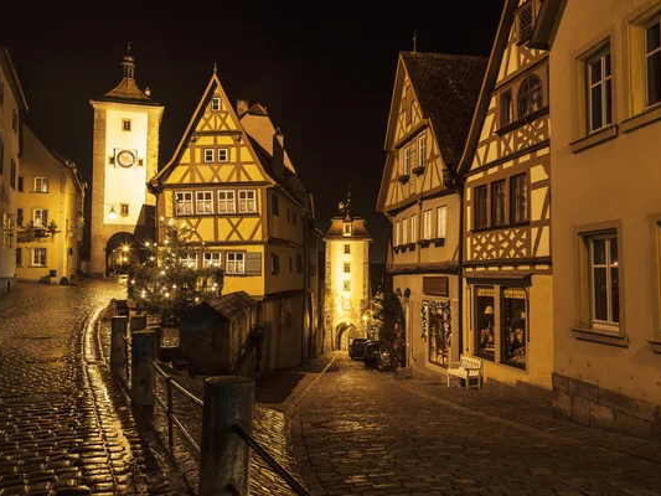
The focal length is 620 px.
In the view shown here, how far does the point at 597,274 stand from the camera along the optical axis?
37.6 ft

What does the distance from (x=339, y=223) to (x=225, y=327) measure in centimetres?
5345

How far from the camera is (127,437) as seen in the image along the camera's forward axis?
309 inches

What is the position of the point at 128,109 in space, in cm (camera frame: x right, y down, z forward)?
(-1574, -1077, 4818)

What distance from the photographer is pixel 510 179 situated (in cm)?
1691

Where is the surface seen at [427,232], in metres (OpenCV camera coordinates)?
(3.44, -0.55, 22.26)

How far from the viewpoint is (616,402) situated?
34.3 ft

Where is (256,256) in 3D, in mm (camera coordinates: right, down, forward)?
(-3426, 371, 28601)

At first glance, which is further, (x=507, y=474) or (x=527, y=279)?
(x=527, y=279)

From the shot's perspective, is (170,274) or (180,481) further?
(170,274)

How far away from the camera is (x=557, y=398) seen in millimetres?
12324

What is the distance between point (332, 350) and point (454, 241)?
1858 inches

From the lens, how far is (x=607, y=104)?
1116 centimetres

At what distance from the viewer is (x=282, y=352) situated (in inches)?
1289

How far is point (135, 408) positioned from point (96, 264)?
40893 mm

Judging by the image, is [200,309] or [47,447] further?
[200,309]

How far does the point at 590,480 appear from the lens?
744cm

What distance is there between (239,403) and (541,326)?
40.4ft

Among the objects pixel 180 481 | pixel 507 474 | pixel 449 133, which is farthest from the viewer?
pixel 449 133

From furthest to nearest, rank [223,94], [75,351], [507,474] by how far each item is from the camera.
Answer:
[223,94] → [75,351] → [507,474]

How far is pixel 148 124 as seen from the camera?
160 ft

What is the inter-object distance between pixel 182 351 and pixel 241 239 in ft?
43.9

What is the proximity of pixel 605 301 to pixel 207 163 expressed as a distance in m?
21.4
